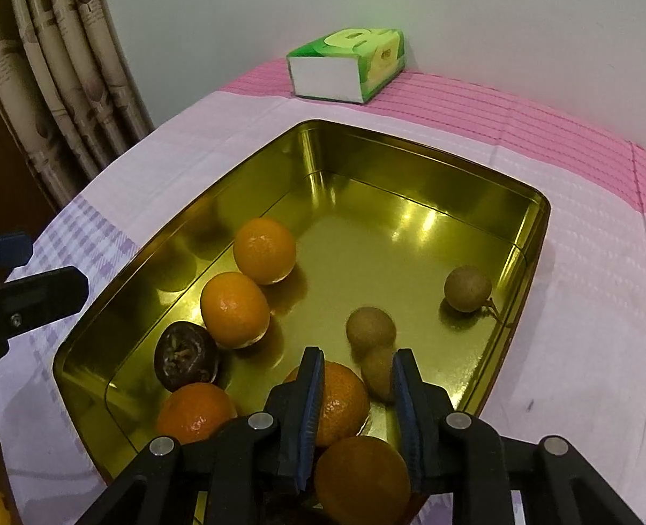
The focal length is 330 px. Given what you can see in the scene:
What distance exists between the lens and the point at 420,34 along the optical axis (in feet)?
1.109

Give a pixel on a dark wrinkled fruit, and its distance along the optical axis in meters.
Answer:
(188,355), 0.151 meters

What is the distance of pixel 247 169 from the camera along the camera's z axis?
0.203m

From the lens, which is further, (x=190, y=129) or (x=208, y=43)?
(x=208, y=43)

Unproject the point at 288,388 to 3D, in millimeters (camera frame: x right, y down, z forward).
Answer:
(-11, 39, 96)

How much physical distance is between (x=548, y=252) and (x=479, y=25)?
0.298 meters

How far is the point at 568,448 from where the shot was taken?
0.176 feet

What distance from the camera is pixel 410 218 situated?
0.211m

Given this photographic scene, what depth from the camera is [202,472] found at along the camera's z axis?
0.065 metres

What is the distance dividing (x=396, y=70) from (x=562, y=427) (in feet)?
1.379

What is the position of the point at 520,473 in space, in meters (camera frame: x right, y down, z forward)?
(0.046, 0.051, 0.056)

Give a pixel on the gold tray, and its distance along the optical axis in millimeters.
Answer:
(530,211), 156 millimeters

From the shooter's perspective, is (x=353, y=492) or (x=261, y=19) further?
(x=261, y=19)

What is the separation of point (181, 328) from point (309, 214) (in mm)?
115

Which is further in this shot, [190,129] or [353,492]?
[190,129]

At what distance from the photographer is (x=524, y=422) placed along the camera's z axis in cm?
12.2

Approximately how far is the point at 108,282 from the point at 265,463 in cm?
22.3

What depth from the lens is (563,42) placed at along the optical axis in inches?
9.12

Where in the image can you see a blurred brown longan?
(378, 373)

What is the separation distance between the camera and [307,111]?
1.104 ft
